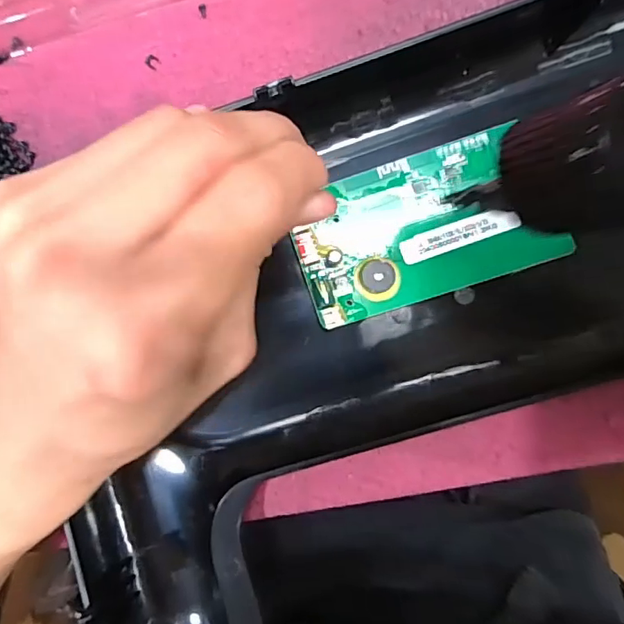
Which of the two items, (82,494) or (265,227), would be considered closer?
(265,227)

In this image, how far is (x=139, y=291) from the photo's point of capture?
0.295 feet

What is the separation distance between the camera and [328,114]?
0.22 meters

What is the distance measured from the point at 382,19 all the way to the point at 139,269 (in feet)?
0.65

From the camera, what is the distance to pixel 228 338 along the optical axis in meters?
0.14

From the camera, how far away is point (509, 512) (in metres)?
0.42

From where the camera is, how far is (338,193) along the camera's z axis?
8.66 inches

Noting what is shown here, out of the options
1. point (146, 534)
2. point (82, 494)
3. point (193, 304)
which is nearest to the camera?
point (193, 304)

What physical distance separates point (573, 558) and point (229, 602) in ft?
1.01

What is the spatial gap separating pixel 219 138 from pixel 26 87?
0.18 meters

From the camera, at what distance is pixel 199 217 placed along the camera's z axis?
0.10 meters

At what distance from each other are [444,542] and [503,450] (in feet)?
0.62

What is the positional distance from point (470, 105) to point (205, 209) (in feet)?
0.52

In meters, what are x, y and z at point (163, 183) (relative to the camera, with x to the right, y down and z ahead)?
(-0.032, -0.028, 0.101)

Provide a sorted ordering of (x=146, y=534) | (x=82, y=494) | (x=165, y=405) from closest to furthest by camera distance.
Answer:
(x=165, y=405)
(x=82, y=494)
(x=146, y=534)

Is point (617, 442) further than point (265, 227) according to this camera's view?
Yes

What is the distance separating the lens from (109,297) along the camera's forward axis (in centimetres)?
8.8

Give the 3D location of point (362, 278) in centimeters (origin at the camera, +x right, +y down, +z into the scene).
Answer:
(1.9, -1.5, 21.5)

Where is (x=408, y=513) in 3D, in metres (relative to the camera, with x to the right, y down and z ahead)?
(0.065, 0.144, 0.396)

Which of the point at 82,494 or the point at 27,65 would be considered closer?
the point at 82,494

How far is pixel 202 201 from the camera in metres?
0.10

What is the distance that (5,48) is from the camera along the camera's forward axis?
218 mm
